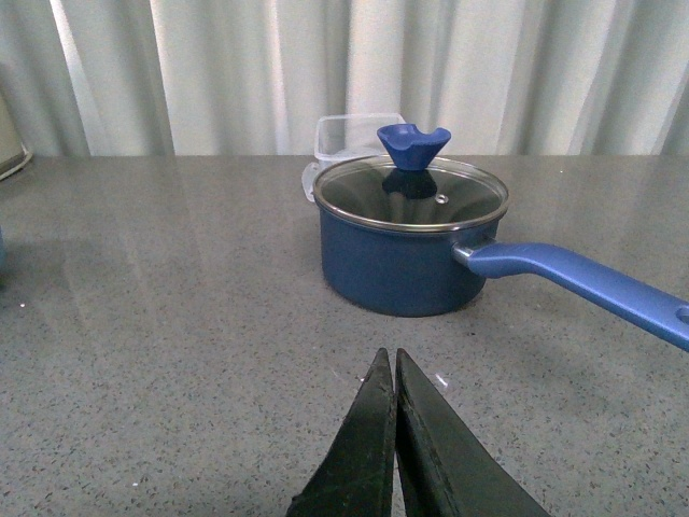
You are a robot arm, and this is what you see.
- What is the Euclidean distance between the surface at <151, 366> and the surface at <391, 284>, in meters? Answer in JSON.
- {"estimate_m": 0.190}
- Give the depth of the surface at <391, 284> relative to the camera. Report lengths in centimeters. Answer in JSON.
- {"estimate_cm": 34.3}
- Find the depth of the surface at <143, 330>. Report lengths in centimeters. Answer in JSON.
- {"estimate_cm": 34.7}
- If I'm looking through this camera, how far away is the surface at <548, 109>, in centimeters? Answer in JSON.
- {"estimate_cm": 74.0}
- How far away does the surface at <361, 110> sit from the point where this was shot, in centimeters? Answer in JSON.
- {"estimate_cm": 71.5}
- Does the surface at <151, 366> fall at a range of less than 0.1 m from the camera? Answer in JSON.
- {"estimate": false}
